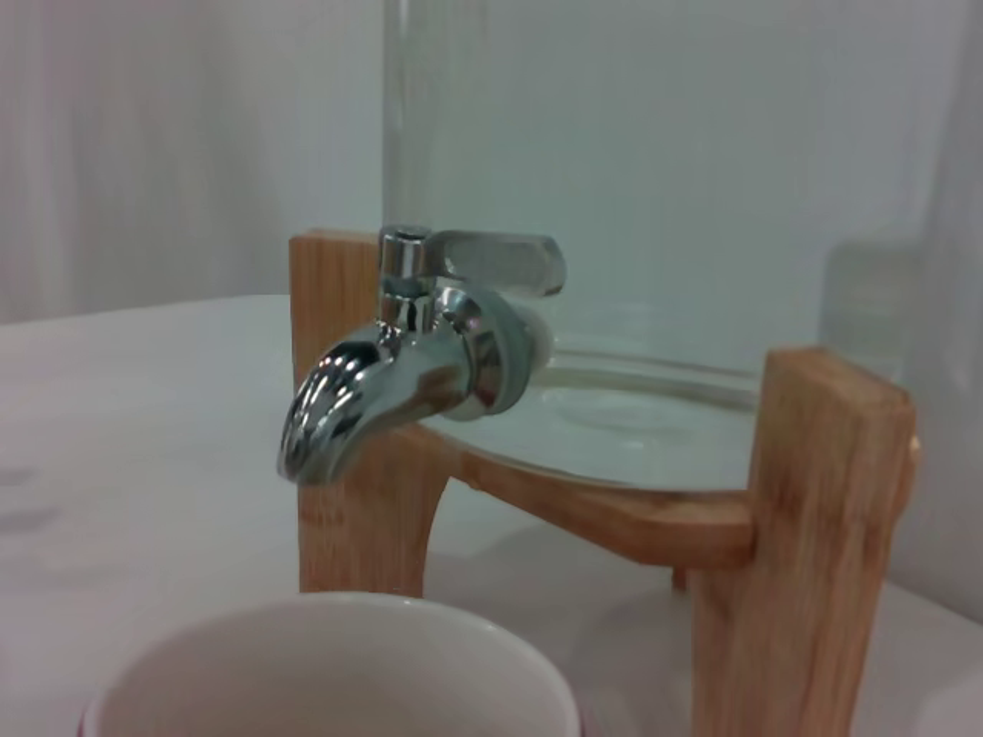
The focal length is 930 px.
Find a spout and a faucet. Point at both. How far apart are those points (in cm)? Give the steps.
Spout: pixel (387, 376), depth ≈ 20.7 cm
Faucet: pixel (449, 352), depth ≈ 21.6 cm
Difference across the image ≈ 1.4 cm
Depth difference = 21.6 - 20.7 = 0.9 cm
Straight-line distance = √(difference across the image² + depth difference²) = √(1.4² + 0.9²) = 1.7 cm
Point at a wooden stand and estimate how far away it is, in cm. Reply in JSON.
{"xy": [784, 556], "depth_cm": 21.3}
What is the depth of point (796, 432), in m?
0.21
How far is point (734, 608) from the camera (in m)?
0.23
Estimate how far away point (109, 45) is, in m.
0.87
